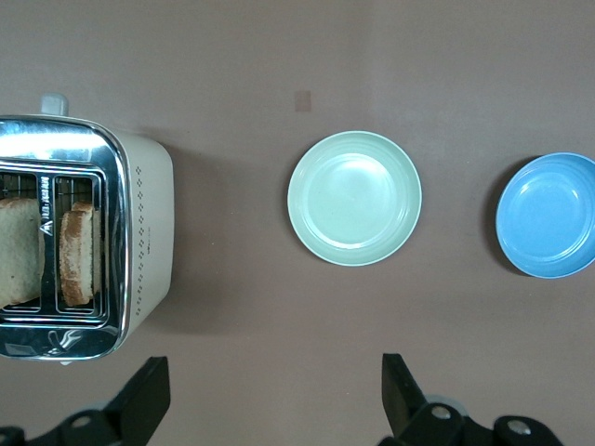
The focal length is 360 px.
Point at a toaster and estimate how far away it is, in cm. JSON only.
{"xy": [60, 162], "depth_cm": 34.1}
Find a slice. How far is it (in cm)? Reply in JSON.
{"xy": [21, 239], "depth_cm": 35.4}
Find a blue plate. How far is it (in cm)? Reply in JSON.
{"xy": [546, 206], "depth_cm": 56.6}
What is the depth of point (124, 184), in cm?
35.3
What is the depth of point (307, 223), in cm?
53.7
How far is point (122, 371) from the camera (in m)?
0.563
